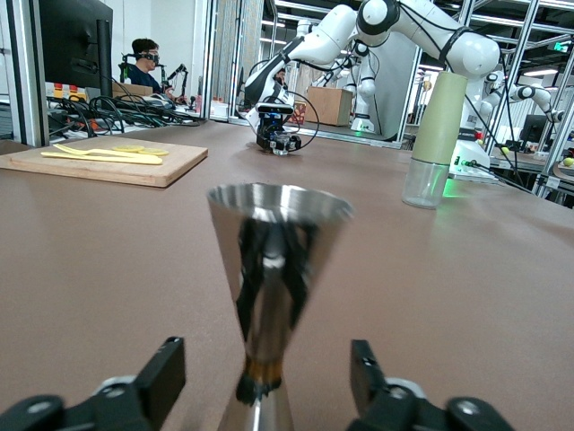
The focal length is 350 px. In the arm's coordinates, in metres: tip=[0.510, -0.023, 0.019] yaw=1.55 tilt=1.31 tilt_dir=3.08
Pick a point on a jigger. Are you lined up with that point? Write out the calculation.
Jigger: at (278, 242)
Spot straight below the gripper: (262, 404)
Gap right in the picture ≈ -0.002 m
Gap up in the picture ≈ -0.028 m, after correcting for the viewing angle (in raw pixels, the point is above the landing spot)
Picture right, in the arm's axes = (cos(yaw), sin(yaw)) = (cos(1.55), sin(1.55)) = (0.021, 1.000)
Picture up, in the arm's axes = (-sin(yaw), cos(yaw)) = (-1.000, 0.021)
Move = gap right × picture right + gap up × picture up = -0.002 × (0.021, 1.000) + (-0.028) × (-1.000, 0.021) = (0.028, -0.003) m
New position = tip + move = (0.510, -0.023) + (0.028, -0.003) = (0.538, -0.026) m
Distance to move = √(0.028² + (-0.003)²) = 0.028 m
Lined up (within 0.02 m)? 0.028 ≥ 0.02, so no
